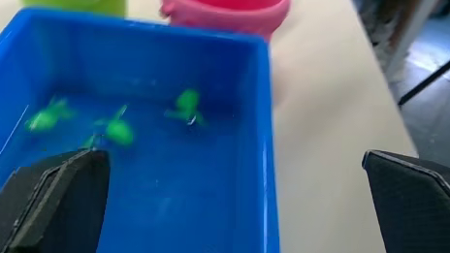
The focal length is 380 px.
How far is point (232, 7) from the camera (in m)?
0.352
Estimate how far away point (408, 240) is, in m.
0.080
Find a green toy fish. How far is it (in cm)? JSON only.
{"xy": [44, 121], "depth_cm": 27.9}
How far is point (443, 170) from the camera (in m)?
0.075
